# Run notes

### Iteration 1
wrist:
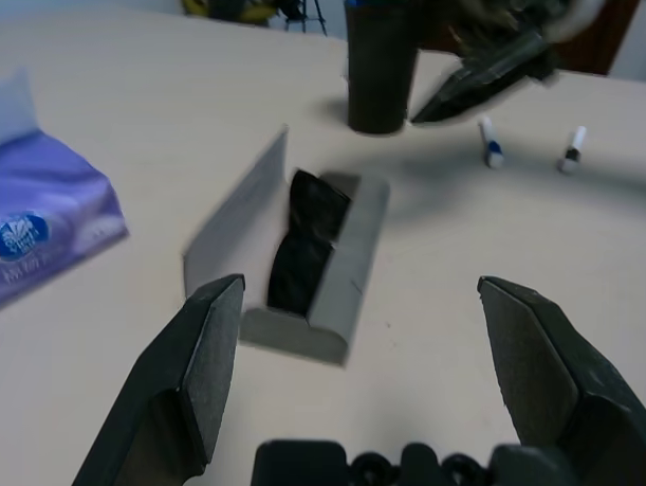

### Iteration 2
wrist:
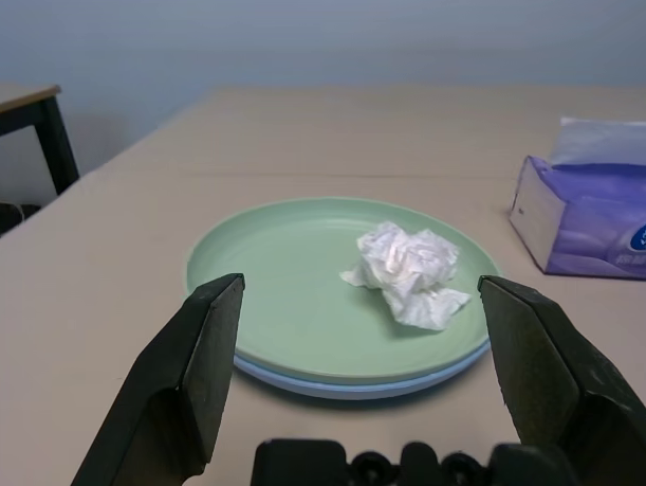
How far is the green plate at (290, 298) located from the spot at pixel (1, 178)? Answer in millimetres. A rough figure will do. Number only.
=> 1955
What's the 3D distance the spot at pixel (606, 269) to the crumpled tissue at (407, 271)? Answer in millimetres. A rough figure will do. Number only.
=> 159
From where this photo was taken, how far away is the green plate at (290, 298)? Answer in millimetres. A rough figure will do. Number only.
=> 254
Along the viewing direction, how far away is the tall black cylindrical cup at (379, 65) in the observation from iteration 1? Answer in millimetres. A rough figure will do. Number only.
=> 368
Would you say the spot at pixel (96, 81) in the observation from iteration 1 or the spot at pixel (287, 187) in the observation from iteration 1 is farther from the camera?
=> spot at pixel (96, 81) in the observation from iteration 1
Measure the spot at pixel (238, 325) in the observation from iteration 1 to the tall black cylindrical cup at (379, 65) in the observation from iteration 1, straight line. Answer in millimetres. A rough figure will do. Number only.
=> 320
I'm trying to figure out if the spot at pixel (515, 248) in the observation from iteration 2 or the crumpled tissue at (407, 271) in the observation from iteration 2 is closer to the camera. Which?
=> crumpled tissue at (407, 271) in the observation from iteration 2
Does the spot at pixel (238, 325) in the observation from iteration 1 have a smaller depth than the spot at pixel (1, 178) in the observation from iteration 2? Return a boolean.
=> True
